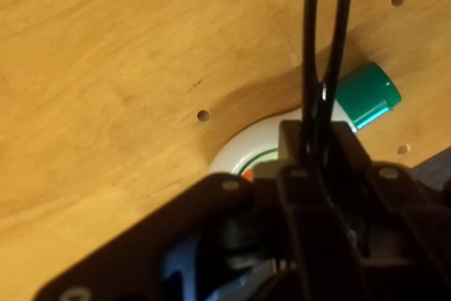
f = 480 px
Edge to edge, the green cap spans 3.9 centimeters.
From the lens, the green cap is about 33.2 centimeters away.
